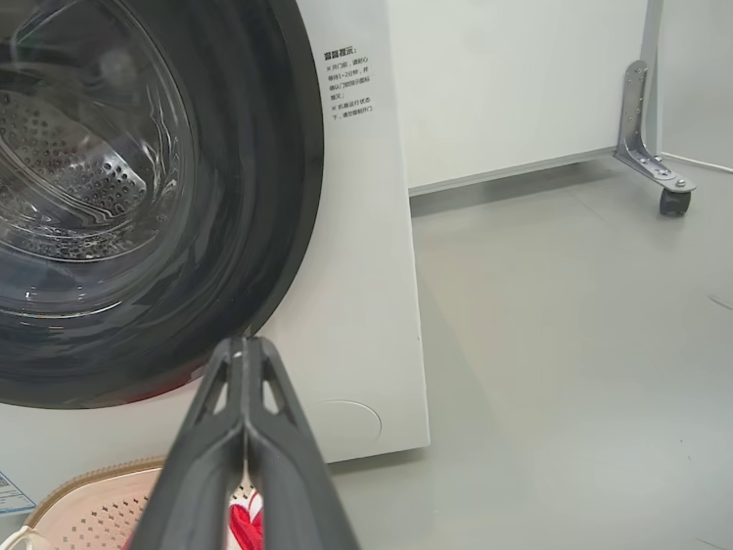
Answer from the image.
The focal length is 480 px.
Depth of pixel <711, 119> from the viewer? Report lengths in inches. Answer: ~53.9 inches
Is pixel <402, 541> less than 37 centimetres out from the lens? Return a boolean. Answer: false
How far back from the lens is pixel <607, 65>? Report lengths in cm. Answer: ~106.1 centimetres
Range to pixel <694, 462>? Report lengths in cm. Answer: ~58.1 centimetres
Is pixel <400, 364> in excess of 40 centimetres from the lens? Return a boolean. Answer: true
